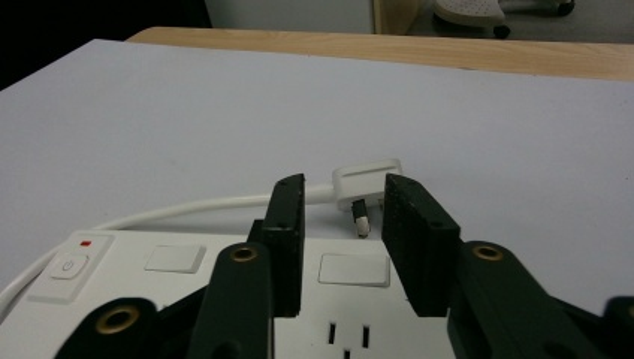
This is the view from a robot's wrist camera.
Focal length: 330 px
Please give distance of the white power strip located at 177,274 from the white plug located at 362,183. (Unit: meters) A rough figure will do. -> 0.10 m
Is the white plug located at 362,183 less than 0.27 m out from the lens? True or false? -> True
What's the z-distance of pixel 501,145 from the camera, in meters? A rough figure will do. -> 0.20 m
How far is pixel 501,145 from pixel 576,106, in meters? A rough figure will do. -> 0.06 m
How far into the scene is the white power strip located at 177,274, counting from the camera, in meters? A rough figure will do. -> 0.15 m
Tell me if pixel 272,252 is nearer to the camera than 0.1 m. True or false? -> True
Give me the depth of pixel 178,50. (Unit: meters) A rough figure will do. -> 0.42 m
